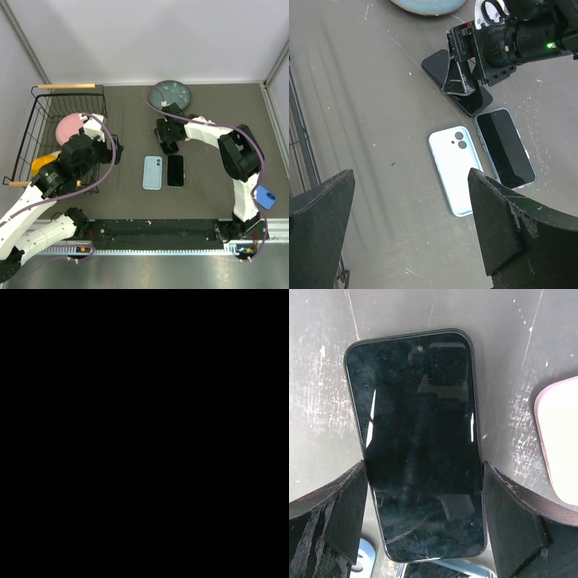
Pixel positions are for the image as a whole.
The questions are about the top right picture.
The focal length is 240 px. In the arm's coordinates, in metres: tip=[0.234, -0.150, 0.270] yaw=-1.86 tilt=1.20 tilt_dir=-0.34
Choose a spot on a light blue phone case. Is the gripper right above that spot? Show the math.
Light blue phone case: at (455, 169)
Going straight down, the gripper lands at: (391, 204)
Offset right in the image ≈ 0.112 m
Offset up in the image ≈ 0.064 m
Image right, in the arm's axes = (cos(yaw), sin(yaw)) = (cos(-1.86), sin(-1.86)) = (-0.285, -0.958)
Image up, in the arm's axes = (-sin(yaw), cos(yaw)) = (0.958, -0.285)
Move = offset right · image right + offset up · image up = 0.112 · (-0.285, -0.958) + 0.064 · (0.958, -0.285) = (0.029, -0.126) m
New position = tip + move = (0.234, -0.150) + (0.029, -0.126) = (0.263, -0.276) m
Length of the move = √(0.029² + (-0.126)²) = 0.129 m
Lined up (within 0.02 m)? 0.129 ≥ 0.02, so no
